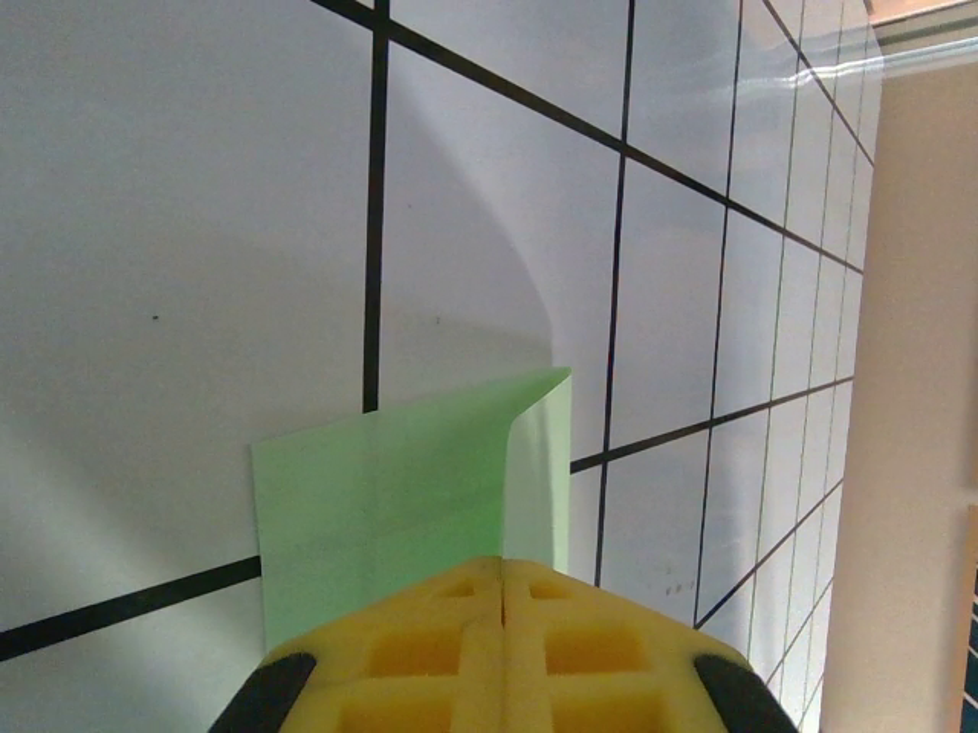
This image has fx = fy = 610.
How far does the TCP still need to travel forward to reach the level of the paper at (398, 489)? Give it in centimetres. 3.6 cm
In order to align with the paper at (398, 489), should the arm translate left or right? Left
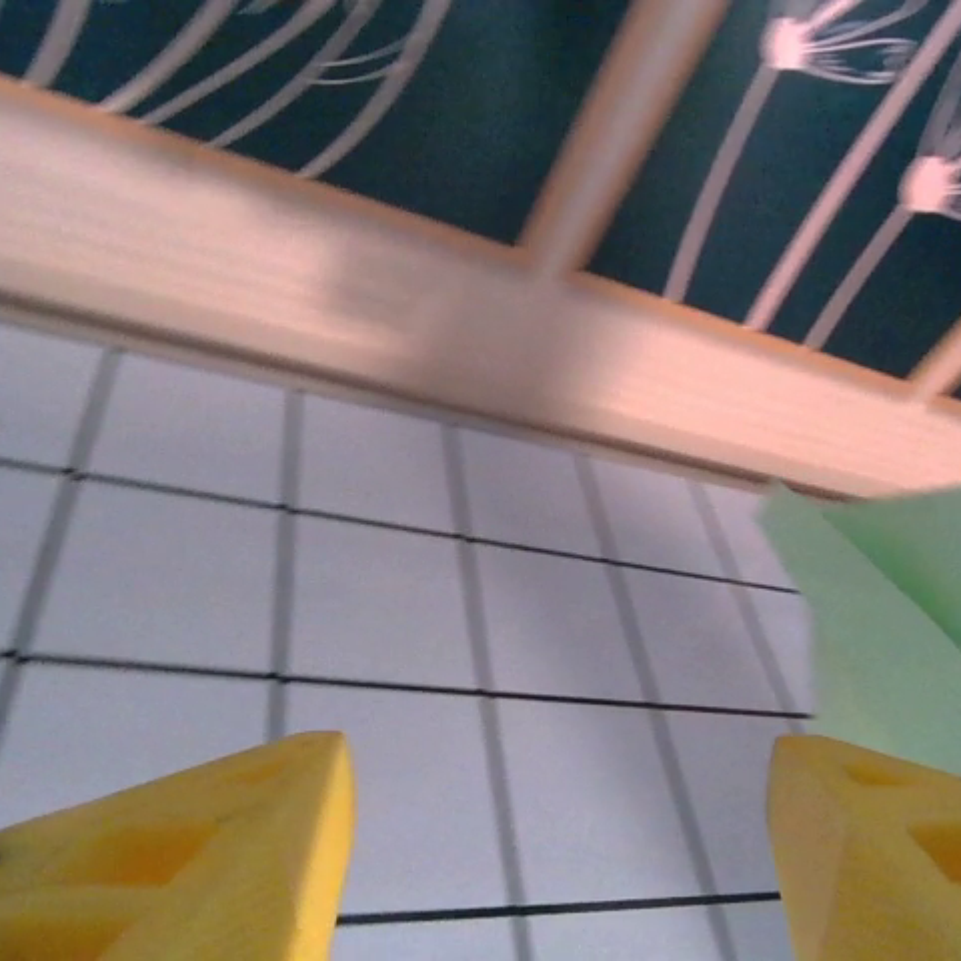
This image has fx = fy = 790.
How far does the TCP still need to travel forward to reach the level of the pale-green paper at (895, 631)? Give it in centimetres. 13.7 cm
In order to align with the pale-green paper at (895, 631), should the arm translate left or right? Right
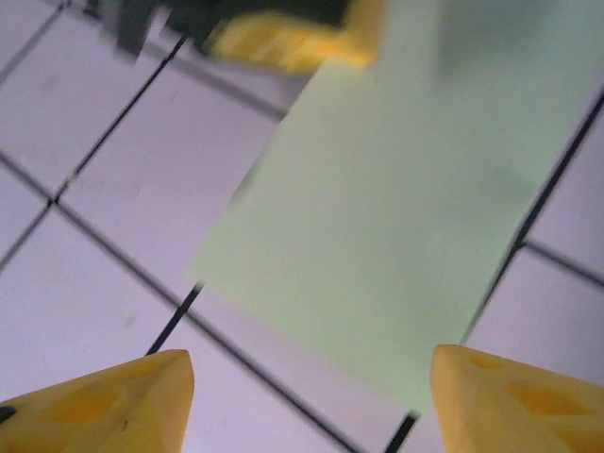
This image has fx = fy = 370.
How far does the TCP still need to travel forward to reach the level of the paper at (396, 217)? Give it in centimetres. 7.4 cm
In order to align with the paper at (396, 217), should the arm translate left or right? Right
